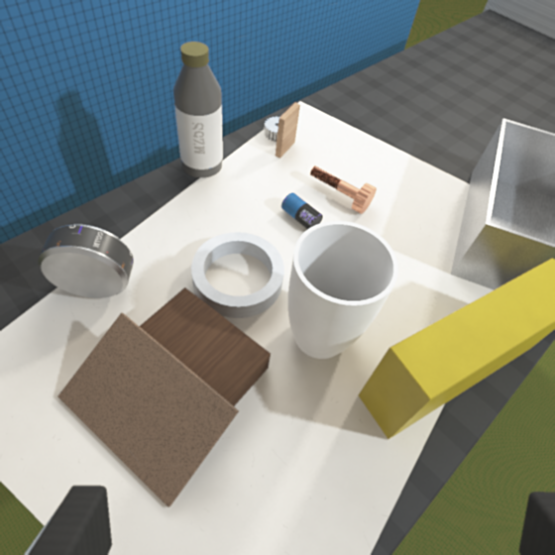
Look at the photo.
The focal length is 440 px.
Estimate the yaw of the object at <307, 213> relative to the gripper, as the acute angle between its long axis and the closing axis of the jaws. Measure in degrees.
45

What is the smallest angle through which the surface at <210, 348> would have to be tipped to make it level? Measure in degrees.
0

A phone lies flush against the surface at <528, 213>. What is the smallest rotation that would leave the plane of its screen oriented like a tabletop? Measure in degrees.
0

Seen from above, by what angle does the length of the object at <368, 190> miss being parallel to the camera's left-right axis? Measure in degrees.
36

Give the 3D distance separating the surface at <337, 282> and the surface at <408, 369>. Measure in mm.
135

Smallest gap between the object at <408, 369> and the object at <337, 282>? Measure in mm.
30

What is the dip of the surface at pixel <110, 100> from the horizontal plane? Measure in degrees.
90

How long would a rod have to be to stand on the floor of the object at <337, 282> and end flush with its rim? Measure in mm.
127

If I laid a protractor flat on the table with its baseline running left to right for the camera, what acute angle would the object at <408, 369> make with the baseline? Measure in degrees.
30

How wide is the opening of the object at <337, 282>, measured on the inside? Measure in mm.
81

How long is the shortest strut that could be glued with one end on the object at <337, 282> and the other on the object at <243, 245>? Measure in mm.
27

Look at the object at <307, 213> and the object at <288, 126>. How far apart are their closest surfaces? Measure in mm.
90

